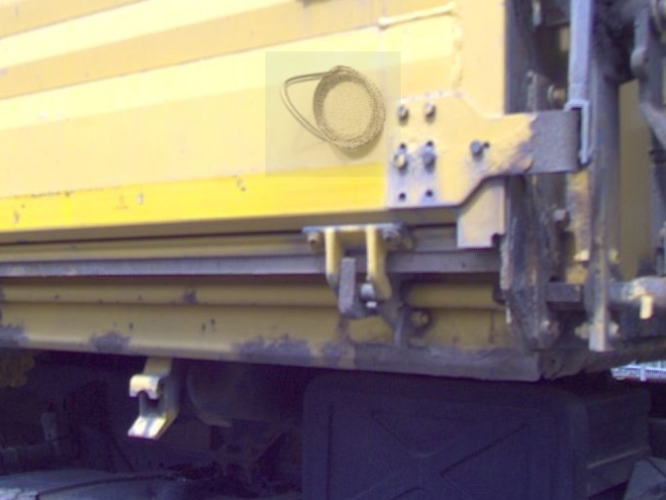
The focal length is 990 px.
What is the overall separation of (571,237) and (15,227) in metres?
0.91

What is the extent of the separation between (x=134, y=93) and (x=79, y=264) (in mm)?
426

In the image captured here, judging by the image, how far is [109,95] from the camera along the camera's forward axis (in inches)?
71.4

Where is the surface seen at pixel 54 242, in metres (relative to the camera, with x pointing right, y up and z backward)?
(-0.44, 0.01, -1.51)

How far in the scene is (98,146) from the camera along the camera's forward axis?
1849 millimetres

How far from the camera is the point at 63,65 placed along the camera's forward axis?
1.82 meters

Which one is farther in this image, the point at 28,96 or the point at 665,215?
the point at 28,96

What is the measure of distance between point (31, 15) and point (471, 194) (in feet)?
3.36

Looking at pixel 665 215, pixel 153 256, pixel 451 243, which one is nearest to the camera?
pixel 451 243

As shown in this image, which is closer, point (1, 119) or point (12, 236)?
point (12, 236)

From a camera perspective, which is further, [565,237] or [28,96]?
[28,96]

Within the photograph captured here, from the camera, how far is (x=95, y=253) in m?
1.49

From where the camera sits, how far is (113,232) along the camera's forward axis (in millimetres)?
1500

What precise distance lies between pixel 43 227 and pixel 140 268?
0.20 metres

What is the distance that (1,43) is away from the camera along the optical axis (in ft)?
6.10

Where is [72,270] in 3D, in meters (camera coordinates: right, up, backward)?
(-0.41, -0.03, -1.53)

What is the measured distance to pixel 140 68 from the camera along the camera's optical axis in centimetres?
182

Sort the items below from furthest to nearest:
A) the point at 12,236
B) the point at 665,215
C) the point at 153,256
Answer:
the point at 12,236
the point at 153,256
the point at 665,215

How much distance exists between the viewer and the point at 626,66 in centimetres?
116

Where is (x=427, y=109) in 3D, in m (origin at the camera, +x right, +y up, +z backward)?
(0.11, 0.16, -1.20)

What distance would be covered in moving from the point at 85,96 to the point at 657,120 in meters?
1.00

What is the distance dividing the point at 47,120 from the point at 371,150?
0.64m

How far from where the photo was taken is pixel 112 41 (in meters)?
1.81
